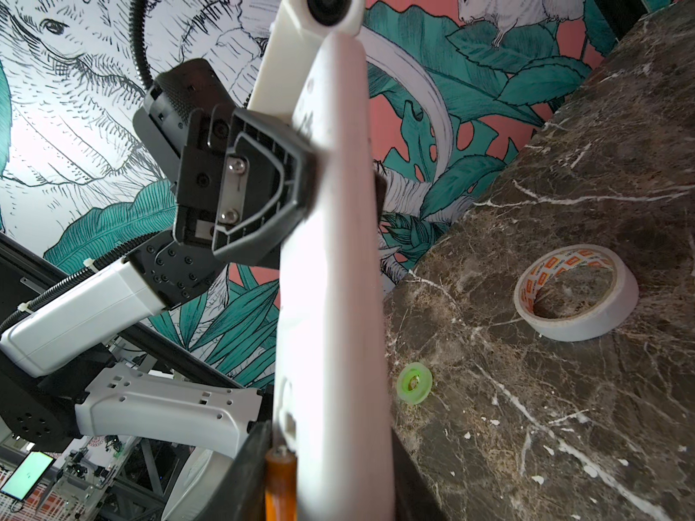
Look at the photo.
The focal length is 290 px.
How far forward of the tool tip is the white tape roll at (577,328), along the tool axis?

14.3 cm

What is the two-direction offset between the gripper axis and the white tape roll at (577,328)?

22.7 cm to the right, then 7.0 cm down

